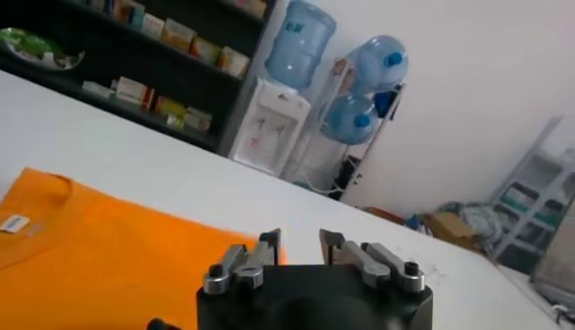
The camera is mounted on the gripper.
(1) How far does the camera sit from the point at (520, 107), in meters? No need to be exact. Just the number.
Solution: 2.08
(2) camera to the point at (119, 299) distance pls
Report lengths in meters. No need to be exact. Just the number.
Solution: 0.24
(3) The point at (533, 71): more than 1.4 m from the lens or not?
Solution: Yes.
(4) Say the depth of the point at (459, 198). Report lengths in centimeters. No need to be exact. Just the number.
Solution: 234
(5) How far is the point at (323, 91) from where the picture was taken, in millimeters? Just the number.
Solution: 1780
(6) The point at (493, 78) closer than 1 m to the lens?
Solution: No.
